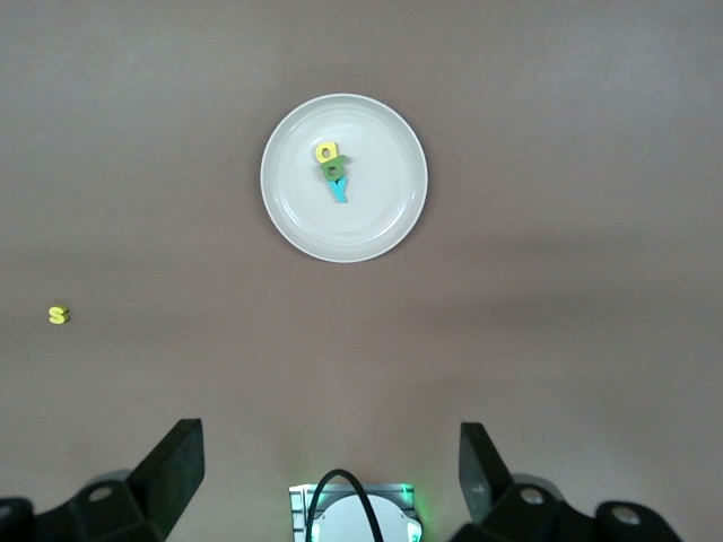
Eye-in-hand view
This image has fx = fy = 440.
is point column 519, row 451 further away than 40 cm from cam
True or false?

True.

distance from camera to point column 237, row 287? A rough figure will do.

~58 cm.

distance from point column 113, row 218 to point column 227, row 315? A rough figure will do.

~19 cm.

Tell me the distance from the camera to point column 415, row 185. A rough figure will do.

~53 cm.

how far between point column 237, row 287 and point column 415, row 185
A rough figure will do.

~27 cm.

Camera-to-point column 227, row 315 range? A rough figure will do.

~60 cm.

What's the depth of point column 113, row 218 in this frame? A rough figure will do.

~55 cm.

Less than 40 cm between the lens and point column 57, row 165? True or false?

False.

